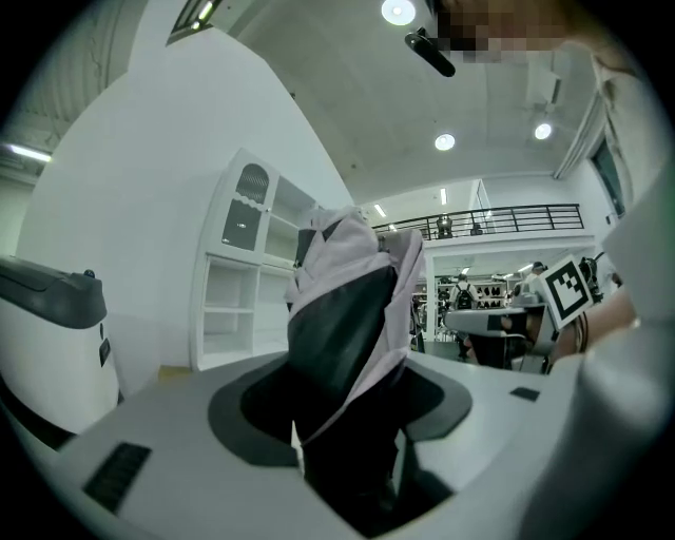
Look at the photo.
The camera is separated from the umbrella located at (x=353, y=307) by 3.1 in.
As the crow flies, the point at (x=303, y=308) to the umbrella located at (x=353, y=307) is 1.1 in.
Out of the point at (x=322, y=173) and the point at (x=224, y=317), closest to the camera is the point at (x=224, y=317).
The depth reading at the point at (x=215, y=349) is 27.1 in.
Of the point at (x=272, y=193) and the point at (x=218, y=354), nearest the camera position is the point at (x=218, y=354).
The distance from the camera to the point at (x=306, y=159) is 58.5 in.
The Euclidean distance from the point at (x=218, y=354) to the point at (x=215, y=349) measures 3.2 in.
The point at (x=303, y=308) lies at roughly 3.4 in from the camera.
